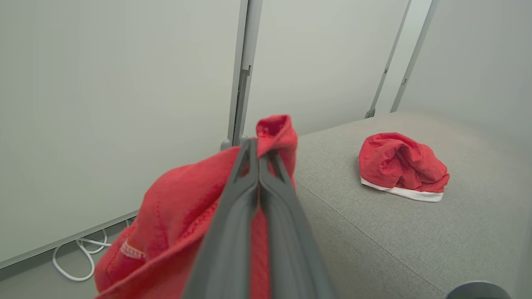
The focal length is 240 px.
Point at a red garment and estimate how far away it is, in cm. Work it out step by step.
Position in the image: (401, 169)
Edge pixels: (396, 193), (411, 139)
Span in pixels = √((411 - 396)² + (193 - 139)²) = 56 px
Actual span ≈ 11.9 cm
Distance from the camera = focal length × actual span / span in pixels = 240 × 11.9 / 56 = 51.0 cm
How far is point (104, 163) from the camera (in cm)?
59.7
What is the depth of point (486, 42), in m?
1.047
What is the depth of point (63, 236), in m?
0.597
